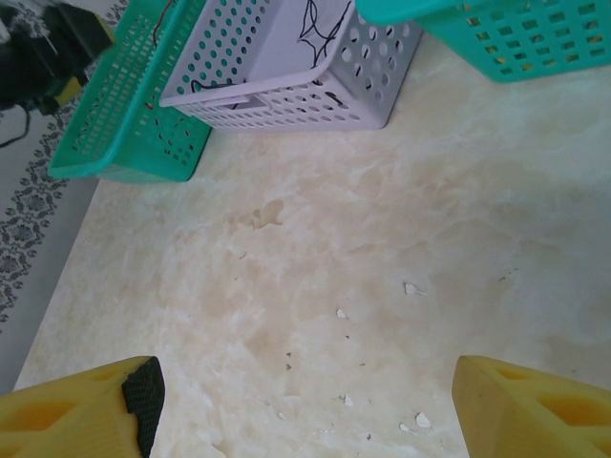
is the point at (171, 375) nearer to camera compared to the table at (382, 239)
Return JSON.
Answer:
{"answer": false}
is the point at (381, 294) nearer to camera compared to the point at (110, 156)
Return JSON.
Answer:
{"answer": true}
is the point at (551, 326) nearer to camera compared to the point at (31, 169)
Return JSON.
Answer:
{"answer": true}
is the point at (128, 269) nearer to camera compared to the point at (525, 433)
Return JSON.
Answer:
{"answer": false}
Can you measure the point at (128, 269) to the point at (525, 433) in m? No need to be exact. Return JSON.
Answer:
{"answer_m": 0.50}
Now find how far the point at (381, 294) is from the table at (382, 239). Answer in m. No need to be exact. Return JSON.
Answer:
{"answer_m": 0.04}
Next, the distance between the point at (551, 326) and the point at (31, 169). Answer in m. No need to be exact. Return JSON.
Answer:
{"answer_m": 0.83}
